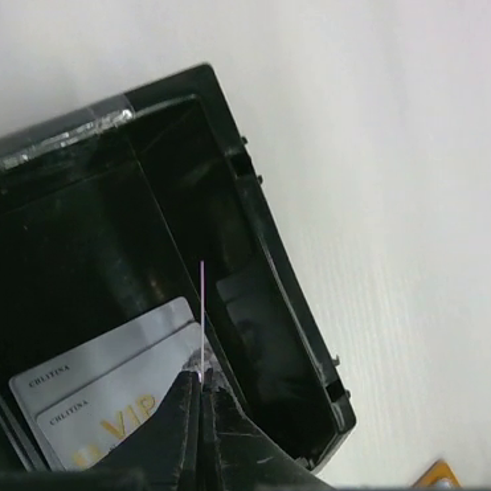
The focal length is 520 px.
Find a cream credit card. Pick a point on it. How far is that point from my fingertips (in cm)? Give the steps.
Where the fingertips would meet: at (203, 385), depth ≈ 14.9 cm
Cream credit card: at (44, 384), depth ≈ 22.3 cm
Ahead = object depth − fingertip depth = 22.3 − 14.9 = 7.4 cm
Right of the fingertips ≈ -6.8 cm
Down from the fingertips ≈ 0.9 cm
Straight-line distance = √(ahead² + right² + down²) = √(7.4² + (-6.8)² + 0.9²) = 10.1 cm
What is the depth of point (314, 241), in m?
0.277
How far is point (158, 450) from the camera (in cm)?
8.8
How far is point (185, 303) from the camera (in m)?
0.246
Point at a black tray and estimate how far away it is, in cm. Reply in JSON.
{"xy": [9, 250], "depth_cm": 21.9}
